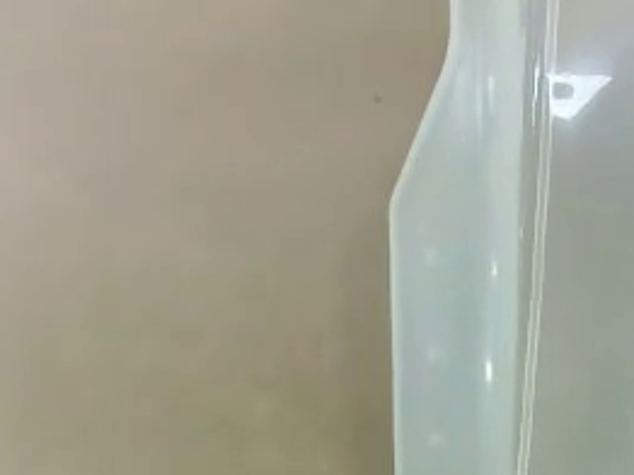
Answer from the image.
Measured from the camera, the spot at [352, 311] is 18.9 cm away.
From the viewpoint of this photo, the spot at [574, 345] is 18.4 cm away.
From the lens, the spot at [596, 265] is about 17.8 cm away.
